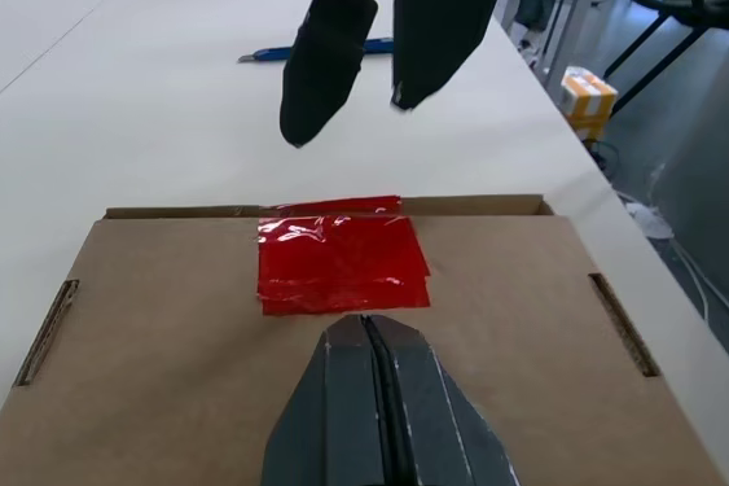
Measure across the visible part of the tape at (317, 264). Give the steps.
Physical size ≈ 4.4 cm
Endpoints: (258, 266), (427, 261)
Apparent size = √((427 - 258)² + (266 - 261)²) = 169 px
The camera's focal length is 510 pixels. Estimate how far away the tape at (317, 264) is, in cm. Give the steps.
Distance from the camera = focal length × physical size / apparent size = 510 × 4.4 / 169 = 13.3 cm
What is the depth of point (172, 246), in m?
0.139
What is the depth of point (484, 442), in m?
0.062
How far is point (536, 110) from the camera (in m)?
0.332
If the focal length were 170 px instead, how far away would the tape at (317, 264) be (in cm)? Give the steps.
Distance from the camera = focal length × physical size / apparent size = 170 × 4.4 / 169 = 4.4 cm
